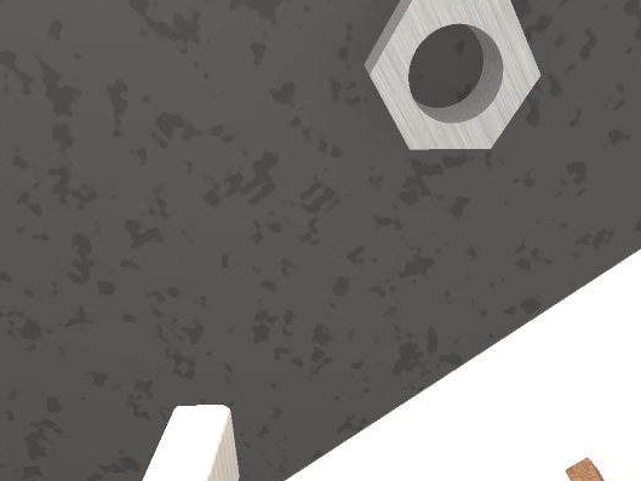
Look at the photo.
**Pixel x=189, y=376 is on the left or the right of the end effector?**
Left.

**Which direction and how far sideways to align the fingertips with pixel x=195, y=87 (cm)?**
Left: 6.4 centimeters.

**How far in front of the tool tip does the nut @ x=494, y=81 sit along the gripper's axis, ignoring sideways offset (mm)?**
54 millimeters.

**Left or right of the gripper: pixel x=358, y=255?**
Left.

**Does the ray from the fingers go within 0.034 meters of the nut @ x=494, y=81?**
No.

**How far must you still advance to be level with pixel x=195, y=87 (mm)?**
62 millimeters.

